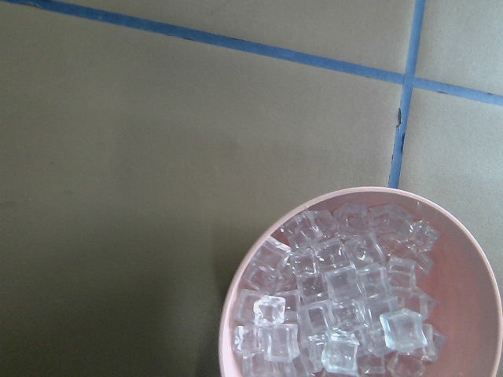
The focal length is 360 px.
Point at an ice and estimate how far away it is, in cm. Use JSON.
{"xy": [402, 325], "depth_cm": 26.4}
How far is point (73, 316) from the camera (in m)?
0.312
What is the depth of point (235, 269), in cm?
33.2
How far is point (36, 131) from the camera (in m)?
0.308
